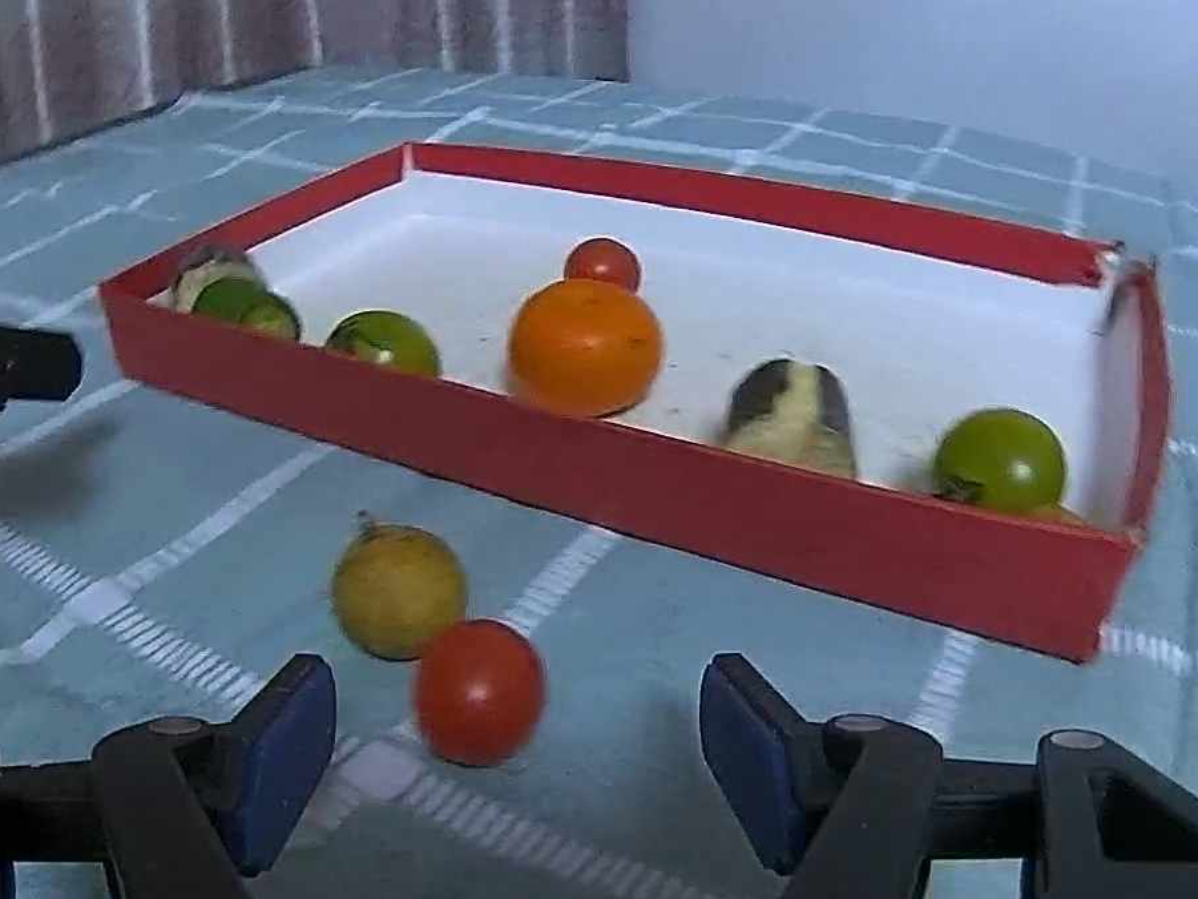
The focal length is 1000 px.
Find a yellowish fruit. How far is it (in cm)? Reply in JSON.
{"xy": [400, 591], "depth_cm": 20.0}
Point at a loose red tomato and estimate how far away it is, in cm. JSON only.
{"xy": [480, 693], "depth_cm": 17.6}
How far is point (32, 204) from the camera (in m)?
0.527
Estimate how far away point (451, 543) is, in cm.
24.6
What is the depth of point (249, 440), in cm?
29.1
